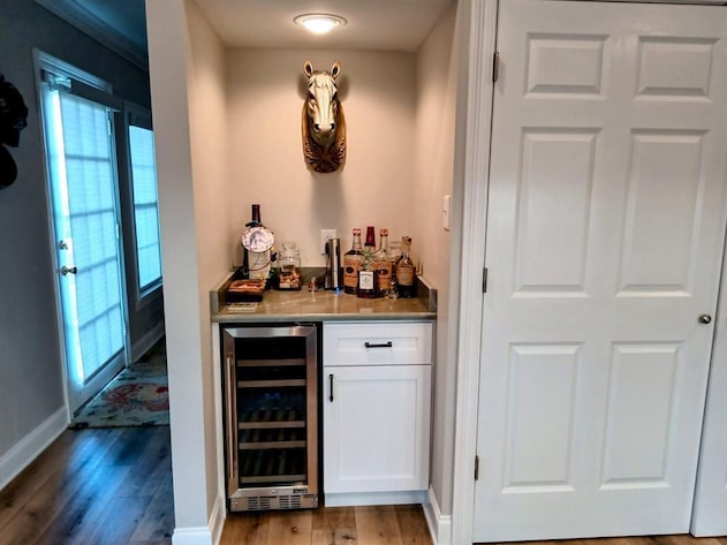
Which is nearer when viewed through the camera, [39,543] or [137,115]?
[39,543]

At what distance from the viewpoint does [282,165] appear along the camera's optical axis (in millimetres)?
2583

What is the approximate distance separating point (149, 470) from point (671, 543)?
234cm

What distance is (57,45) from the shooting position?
290cm

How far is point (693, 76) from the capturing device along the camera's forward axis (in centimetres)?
182

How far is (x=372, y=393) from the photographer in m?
2.19

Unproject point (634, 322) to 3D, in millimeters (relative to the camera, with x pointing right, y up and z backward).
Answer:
(1017, -186, -1961)

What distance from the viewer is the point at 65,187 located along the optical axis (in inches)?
119

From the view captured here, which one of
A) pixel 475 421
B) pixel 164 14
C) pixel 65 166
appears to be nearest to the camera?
pixel 164 14

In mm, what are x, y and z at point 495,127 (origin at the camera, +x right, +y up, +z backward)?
(457, 501, -1802)

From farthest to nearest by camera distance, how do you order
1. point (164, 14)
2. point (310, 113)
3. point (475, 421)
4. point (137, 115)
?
point (137, 115) > point (310, 113) > point (475, 421) > point (164, 14)

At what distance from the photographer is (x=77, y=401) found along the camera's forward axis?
10.4ft

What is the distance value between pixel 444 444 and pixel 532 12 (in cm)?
159

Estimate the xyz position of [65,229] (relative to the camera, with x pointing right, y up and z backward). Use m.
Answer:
(-1.75, 0.25, -3.06)

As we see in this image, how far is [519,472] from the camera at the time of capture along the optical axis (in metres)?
2.05

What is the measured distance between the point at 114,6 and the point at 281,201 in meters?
1.62

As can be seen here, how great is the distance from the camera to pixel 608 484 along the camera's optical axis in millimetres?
2094

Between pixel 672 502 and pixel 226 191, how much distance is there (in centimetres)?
233

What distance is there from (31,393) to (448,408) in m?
2.12

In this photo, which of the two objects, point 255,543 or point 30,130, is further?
point 30,130

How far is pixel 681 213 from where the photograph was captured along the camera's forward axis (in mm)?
1914

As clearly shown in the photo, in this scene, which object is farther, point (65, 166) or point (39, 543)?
point (65, 166)

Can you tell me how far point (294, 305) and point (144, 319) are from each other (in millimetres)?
2622
